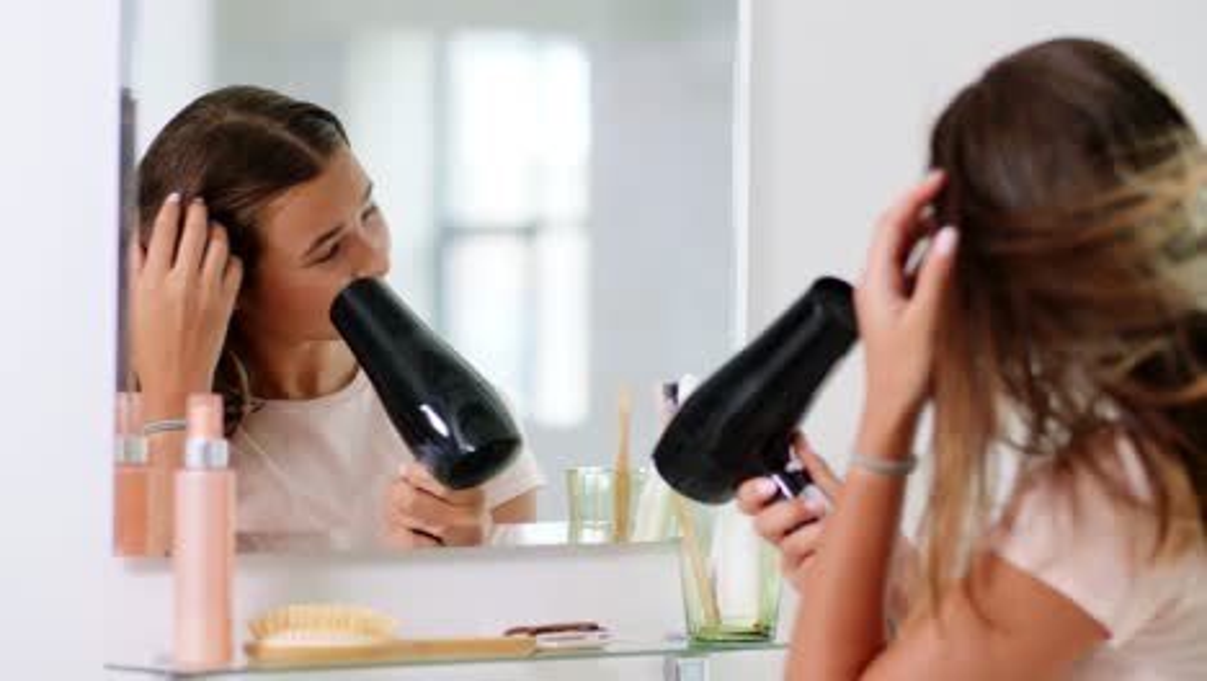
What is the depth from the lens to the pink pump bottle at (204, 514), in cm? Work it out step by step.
Edges: (204, 394), (204, 669)
Actual span across the view ≈ 19.0 cm
Apparent span = 669 - 394 = 275 px
Focal length ≈ 2630 px
Distance = focal length · actual span / apparent span = 2630 · 19.0 / 275 = 181.7 cm
